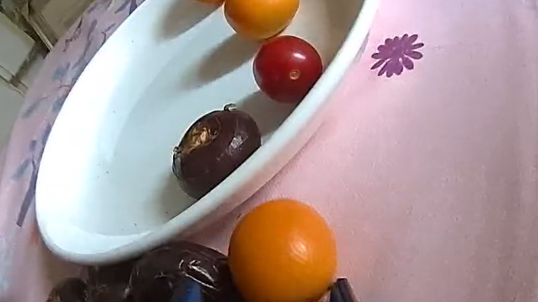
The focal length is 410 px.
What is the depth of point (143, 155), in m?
0.23
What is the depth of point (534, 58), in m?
0.12
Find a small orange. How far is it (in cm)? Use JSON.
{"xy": [283, 249], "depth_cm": 11.4}
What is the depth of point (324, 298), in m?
0.13
